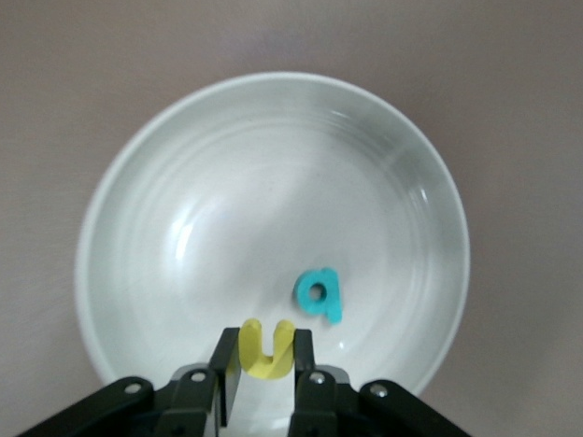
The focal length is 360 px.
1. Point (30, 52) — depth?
16.9cm
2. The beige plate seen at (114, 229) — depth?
16.9cm
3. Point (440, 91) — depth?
21.3cm
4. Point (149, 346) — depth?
18.2cm
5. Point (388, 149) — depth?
19.5cm
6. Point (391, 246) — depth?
21.0cm
